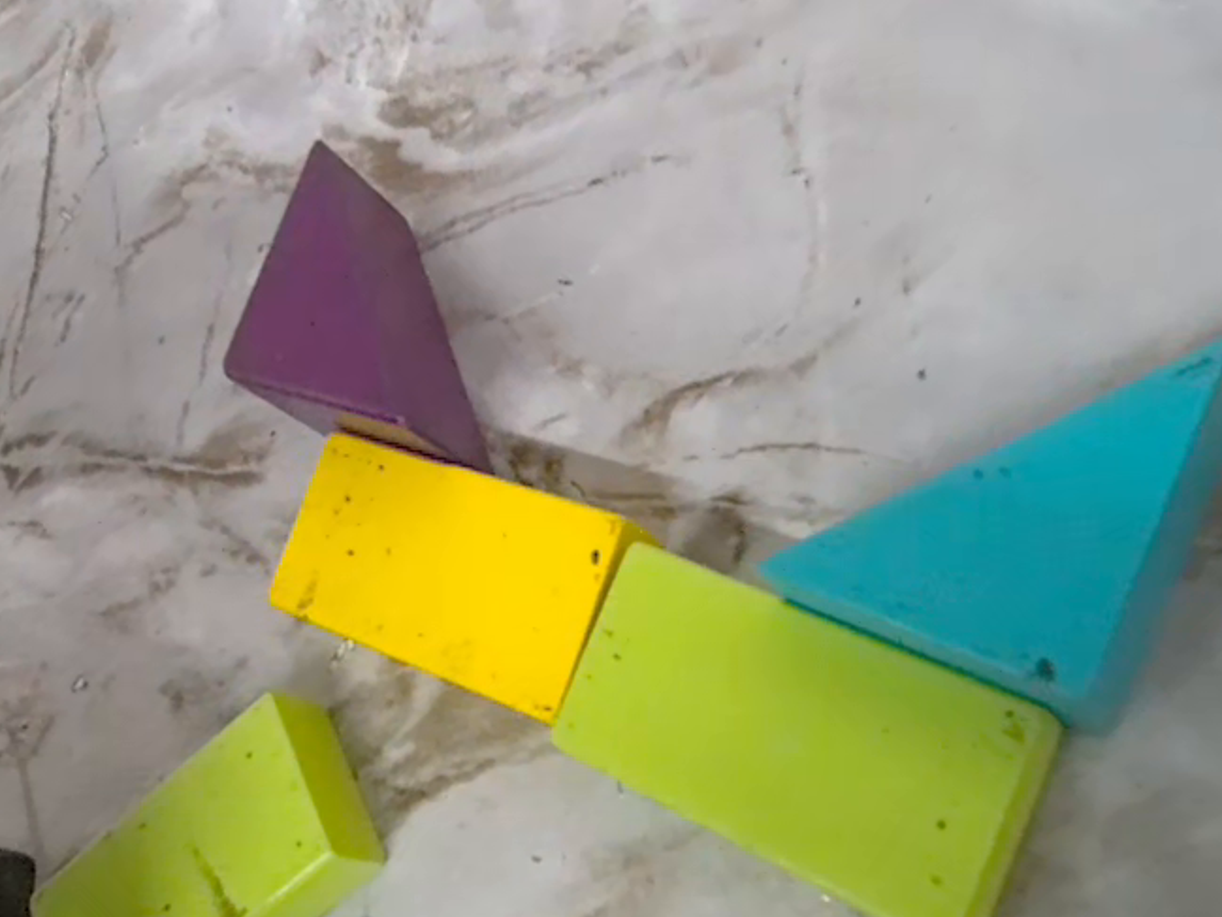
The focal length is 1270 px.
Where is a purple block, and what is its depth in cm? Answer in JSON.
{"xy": [337, 341], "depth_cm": 19.8}
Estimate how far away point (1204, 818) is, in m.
0.150
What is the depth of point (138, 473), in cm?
25.7
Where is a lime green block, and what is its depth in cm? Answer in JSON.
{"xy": [865, 765], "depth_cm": 15.6}
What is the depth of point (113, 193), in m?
0.285
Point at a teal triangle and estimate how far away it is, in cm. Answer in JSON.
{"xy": [1015, 569], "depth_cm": 14.0}
